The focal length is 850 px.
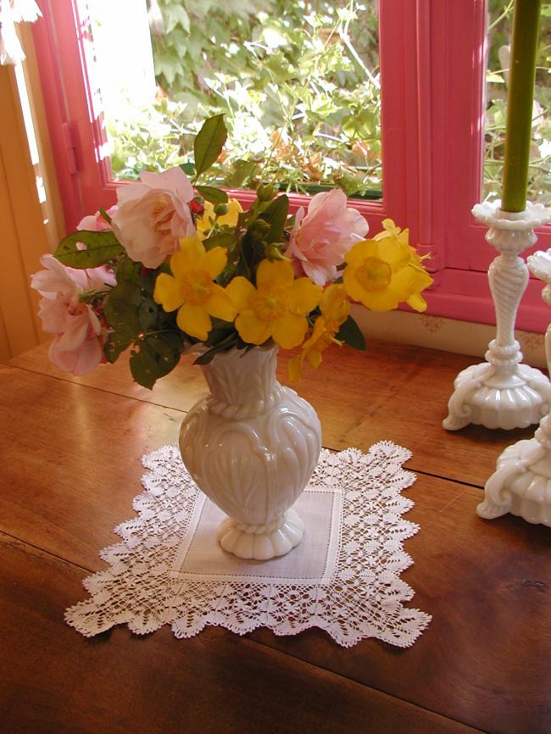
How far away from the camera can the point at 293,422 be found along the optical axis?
887 mm

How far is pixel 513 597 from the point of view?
89cm

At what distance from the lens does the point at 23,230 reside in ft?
6.23

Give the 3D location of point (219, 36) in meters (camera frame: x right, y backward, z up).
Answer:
(-0.11, -1.61, 0.62)

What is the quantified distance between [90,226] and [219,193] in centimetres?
13

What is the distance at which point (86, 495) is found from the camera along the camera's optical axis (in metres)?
1.11

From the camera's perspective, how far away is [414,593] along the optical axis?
0.90 metres

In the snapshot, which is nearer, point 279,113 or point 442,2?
point 442,2

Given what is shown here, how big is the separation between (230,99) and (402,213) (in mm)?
423

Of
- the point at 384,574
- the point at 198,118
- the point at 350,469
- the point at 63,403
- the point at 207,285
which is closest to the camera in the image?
the point at 207,285

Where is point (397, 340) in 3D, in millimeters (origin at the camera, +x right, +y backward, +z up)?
(220, -1533, 48)

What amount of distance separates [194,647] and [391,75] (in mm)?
941

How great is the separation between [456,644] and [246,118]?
109 cm

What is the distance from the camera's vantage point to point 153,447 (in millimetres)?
1207

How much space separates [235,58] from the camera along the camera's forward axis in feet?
5.25

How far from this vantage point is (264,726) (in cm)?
76

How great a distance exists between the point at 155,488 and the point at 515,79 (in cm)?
66

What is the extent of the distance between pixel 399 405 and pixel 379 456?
0.50ft

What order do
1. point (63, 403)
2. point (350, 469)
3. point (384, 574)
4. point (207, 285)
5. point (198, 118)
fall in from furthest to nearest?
1. point (198, 118)
2. point (63, 403)
3. point (350, 469)
4. point (384, 574)
5. point (207, 285)

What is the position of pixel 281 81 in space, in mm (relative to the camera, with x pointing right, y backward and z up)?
(12, -1549, 517)

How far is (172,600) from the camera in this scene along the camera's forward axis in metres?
0.91

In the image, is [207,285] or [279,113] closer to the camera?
[207,285]

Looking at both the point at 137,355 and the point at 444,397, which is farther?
the point at 444,397
